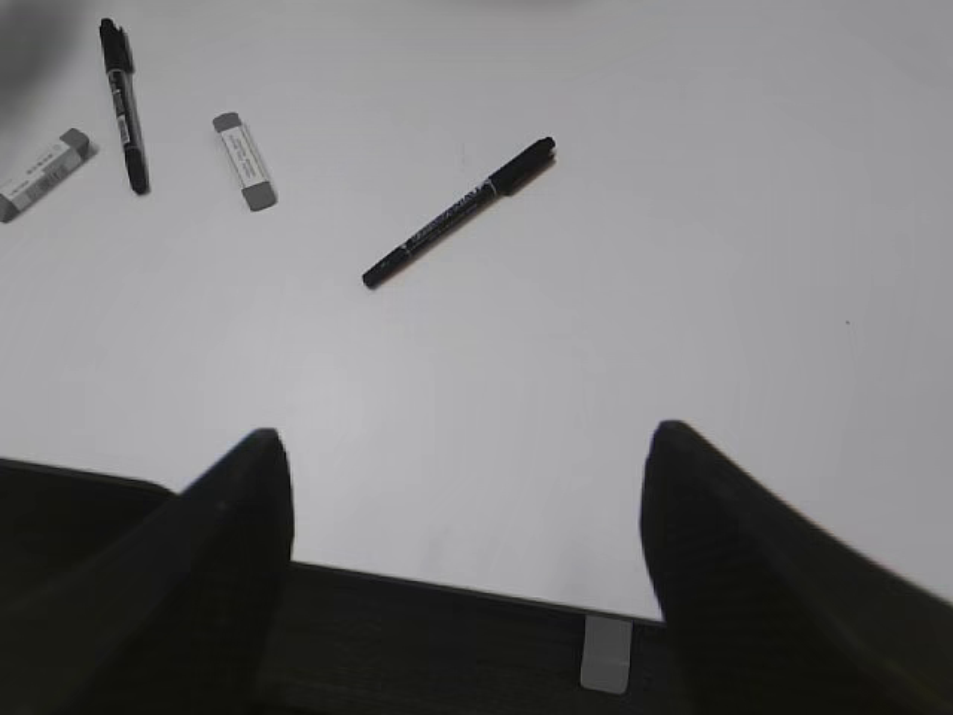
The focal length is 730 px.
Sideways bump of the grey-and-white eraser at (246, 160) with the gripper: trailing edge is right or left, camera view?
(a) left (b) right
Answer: b
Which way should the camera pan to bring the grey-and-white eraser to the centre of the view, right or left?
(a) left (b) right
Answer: a
